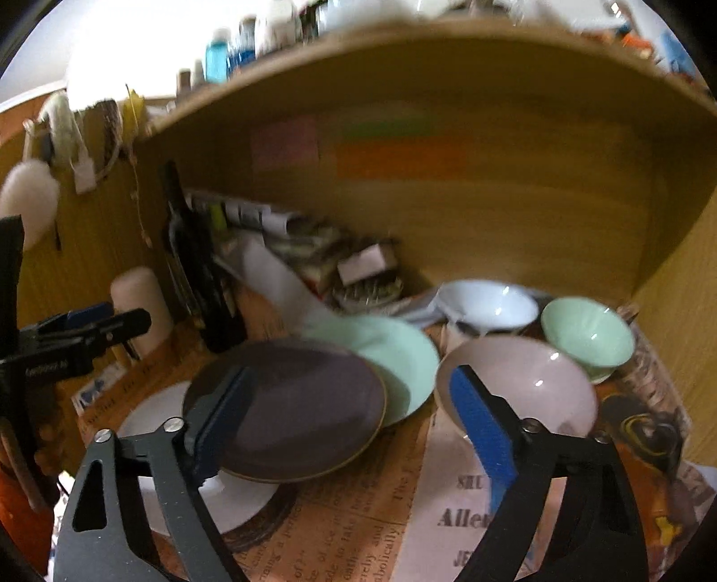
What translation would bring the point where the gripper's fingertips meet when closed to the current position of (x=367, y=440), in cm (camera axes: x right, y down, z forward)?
(1.1, 7.4, 6.4)

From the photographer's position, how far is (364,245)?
0.395 m

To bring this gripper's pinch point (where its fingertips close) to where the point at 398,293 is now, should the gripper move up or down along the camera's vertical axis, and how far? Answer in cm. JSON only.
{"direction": "up", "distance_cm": 4.2}

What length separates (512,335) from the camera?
277 mm

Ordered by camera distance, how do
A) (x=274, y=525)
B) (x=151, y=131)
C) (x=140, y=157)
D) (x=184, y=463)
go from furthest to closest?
(x=140, y=157)
(x=151, y=131)
(x=274, y=525)
(x=184, y=463)

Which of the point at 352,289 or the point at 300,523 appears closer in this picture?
the point at 300,523

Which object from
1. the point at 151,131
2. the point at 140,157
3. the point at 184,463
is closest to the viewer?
the point at 184,463

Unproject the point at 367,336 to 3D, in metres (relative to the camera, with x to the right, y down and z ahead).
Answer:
(0.022, 0.052, 0.368)

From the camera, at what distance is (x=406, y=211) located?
403 millimetres

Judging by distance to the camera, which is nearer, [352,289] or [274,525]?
[274,525]

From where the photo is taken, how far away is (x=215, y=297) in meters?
0.354

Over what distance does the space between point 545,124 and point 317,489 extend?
48.9cm

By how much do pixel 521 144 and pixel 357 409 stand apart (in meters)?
0.384

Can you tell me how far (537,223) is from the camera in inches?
12.66

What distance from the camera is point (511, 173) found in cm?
30.9

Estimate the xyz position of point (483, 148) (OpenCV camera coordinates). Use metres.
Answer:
(0.181, -0.204, 0.309)

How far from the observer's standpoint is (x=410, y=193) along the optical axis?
38.6cm

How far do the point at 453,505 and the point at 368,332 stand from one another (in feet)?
0.816

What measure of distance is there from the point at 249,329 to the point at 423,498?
316mm

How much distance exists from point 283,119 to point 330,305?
33.2 centimetres

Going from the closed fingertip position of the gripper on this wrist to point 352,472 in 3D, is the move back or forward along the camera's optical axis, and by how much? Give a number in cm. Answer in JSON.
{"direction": "forward", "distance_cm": 7.0}

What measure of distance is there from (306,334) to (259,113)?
1.137 ft

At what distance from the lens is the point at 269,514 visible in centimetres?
16.2

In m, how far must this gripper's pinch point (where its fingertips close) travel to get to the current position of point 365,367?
0.154

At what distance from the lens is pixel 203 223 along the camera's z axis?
331mm

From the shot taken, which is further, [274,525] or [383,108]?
[383,108]

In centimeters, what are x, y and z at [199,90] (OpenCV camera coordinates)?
(-20.8, -28.3, 25.6)
